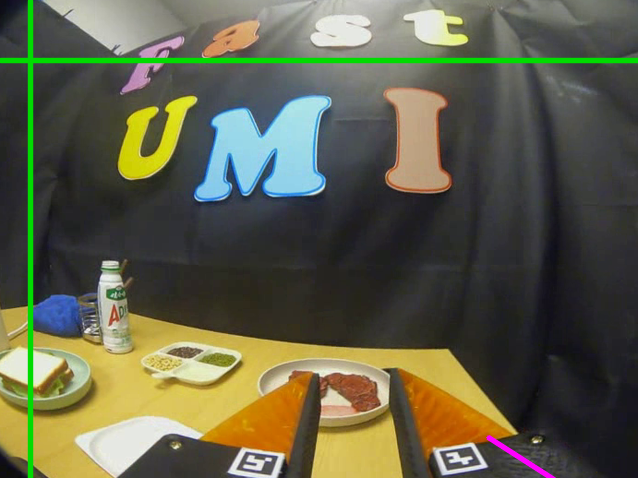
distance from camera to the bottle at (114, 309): 18 inches
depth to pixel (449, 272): 23 inches
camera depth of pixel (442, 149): 24 inches
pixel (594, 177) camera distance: 16 inches
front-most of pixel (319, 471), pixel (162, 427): pixel (319, 471)
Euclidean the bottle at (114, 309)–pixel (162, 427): 13 inches
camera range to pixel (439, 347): 23 inches
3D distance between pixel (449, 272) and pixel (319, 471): 20 inches
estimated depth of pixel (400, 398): 4 inches
